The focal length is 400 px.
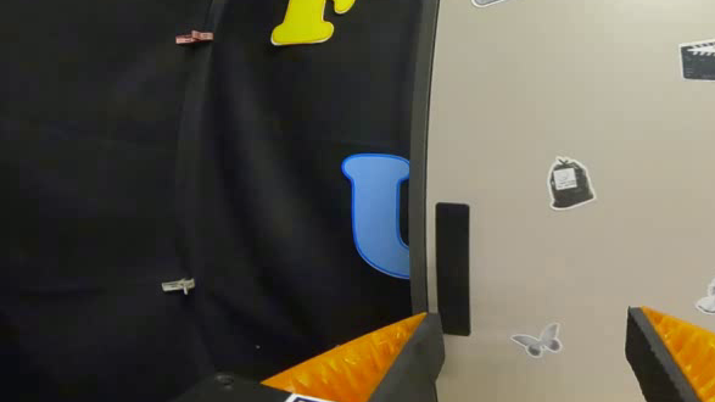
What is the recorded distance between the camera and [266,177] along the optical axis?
1.01 metres

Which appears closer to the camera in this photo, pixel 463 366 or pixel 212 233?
pixel 463 366

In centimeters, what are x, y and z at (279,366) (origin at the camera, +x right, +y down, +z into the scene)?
(-27.6, 53.1, 105.8)

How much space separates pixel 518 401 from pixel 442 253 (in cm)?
22.3

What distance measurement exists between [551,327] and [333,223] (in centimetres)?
68.1

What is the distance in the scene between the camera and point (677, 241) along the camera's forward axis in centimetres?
27.4

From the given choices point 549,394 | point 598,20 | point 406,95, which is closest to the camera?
point 598,20

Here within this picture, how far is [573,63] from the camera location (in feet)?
0.99

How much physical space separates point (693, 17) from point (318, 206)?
34.70 inches

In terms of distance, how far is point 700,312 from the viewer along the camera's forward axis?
268 millimetres

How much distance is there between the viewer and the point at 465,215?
376 millimetres

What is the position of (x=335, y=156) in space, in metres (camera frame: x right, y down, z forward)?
(-0.055, -0.118, 0.969)

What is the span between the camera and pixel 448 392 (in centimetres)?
42.4

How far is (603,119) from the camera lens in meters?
0.30

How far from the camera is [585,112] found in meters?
0.30

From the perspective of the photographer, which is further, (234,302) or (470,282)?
(234,302)

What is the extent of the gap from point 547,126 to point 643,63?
116 millimetres

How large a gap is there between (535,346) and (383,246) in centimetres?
55.4

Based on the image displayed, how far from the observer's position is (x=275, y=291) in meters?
1.03

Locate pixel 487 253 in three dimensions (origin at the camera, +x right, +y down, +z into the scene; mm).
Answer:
(122, 61, 371)

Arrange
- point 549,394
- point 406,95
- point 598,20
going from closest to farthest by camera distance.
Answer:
point 598,20 < point 549,394 < point 406,95

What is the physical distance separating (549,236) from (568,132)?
115 mm

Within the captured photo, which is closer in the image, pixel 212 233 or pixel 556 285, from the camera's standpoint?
pixel 556 285
